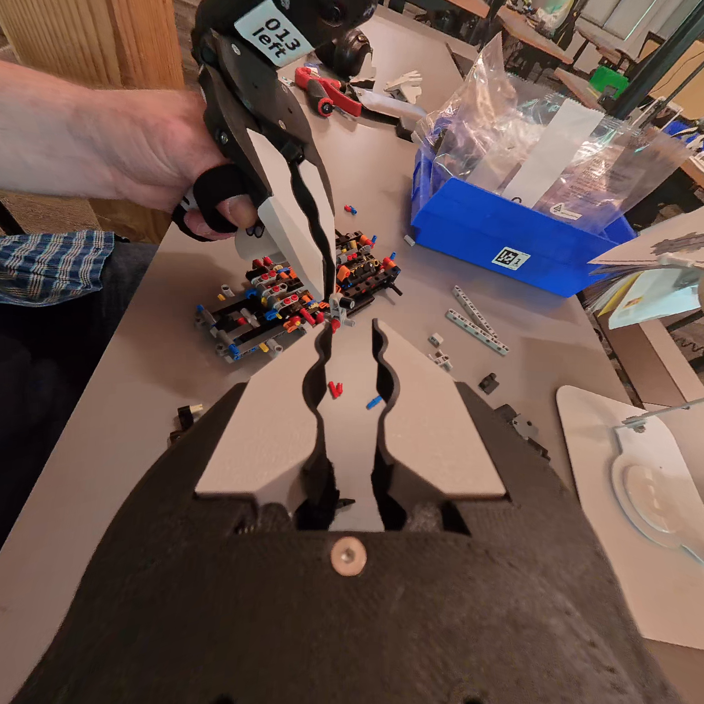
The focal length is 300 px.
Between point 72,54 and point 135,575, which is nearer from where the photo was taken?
point 135,575

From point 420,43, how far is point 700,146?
1.540 meters

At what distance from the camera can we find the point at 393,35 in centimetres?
100.5

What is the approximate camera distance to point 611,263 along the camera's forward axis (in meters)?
0.301

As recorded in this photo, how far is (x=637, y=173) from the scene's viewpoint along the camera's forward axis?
30.5 cm

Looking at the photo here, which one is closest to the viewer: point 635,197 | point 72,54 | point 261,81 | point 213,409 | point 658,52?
point 213,409

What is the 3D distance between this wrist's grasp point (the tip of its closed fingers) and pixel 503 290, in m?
0.358

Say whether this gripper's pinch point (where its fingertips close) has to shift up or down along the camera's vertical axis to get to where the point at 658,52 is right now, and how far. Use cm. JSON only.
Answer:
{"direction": "up", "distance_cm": 66.6}

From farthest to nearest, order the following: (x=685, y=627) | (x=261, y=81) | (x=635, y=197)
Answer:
(x=635, y=197) → (x=685, y=627) → (x=261, y=81)

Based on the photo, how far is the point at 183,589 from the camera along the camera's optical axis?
1.79 inches

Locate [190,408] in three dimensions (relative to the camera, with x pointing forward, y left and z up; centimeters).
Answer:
(22.1, 12.1, -4.2)

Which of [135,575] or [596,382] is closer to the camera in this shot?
[135,575]

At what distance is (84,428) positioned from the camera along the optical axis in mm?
205

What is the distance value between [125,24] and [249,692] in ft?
2.252

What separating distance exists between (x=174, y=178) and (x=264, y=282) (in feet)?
0.310

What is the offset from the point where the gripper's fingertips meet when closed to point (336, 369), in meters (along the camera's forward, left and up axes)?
(0.133, 0.015, -0.032)

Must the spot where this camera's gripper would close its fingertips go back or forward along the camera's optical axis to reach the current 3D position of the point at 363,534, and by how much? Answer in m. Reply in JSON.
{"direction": "back", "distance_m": 0.100}

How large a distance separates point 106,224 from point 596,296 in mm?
901

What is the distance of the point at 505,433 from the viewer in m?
0.077

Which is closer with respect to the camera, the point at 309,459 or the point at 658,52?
the point at 309,459

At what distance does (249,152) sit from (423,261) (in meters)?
0.295

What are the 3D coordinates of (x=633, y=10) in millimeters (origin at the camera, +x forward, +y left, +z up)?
(4763, -4538, 5508)

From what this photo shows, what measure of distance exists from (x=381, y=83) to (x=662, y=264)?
0.793 meters

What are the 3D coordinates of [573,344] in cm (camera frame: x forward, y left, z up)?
(40.9, -30.7, 1.0)

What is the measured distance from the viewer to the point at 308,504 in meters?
0.219

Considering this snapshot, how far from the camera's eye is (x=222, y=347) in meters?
0.242

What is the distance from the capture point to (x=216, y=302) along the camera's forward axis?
0.285 meters
